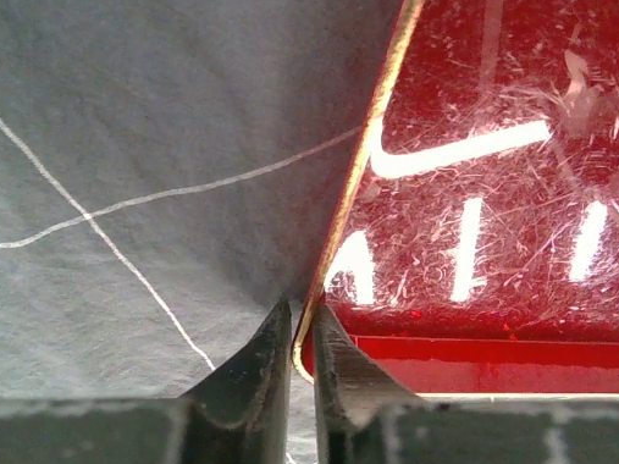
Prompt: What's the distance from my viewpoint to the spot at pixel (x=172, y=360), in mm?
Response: 155 mm

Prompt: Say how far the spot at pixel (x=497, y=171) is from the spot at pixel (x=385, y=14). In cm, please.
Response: 5 cm

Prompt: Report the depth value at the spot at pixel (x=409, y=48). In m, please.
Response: 0.09 m

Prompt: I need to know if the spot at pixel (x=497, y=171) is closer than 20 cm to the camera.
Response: yes

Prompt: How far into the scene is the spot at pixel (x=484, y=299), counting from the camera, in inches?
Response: 6 in

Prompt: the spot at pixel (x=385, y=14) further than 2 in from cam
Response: yes

